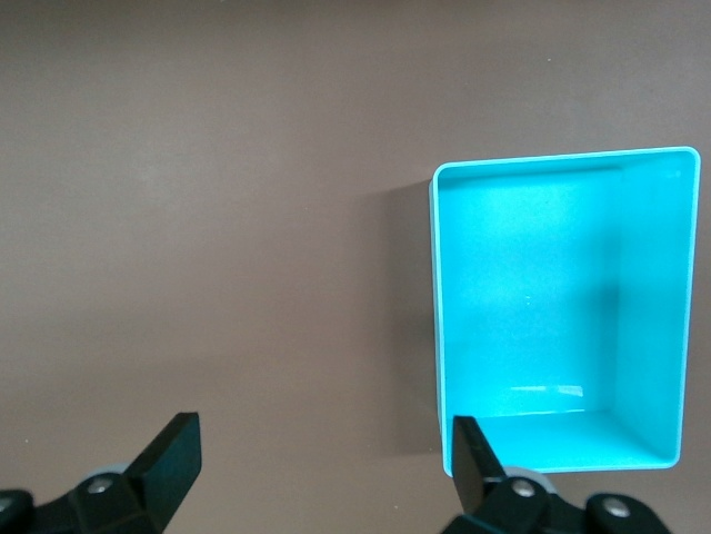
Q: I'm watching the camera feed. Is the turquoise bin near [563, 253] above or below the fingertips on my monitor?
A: In the 2D image, the turquoise bin near [563, 253] is above the fingertips.
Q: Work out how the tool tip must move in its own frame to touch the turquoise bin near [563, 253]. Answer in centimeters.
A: The TCP reaches the turquoise bin near [563, 253] after a tool-frame translation of 25.4 cm to the right, 3.9 cm up and 34.0 cm forward.
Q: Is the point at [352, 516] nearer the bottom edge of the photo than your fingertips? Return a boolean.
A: True.
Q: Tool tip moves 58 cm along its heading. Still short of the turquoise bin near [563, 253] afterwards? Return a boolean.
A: False
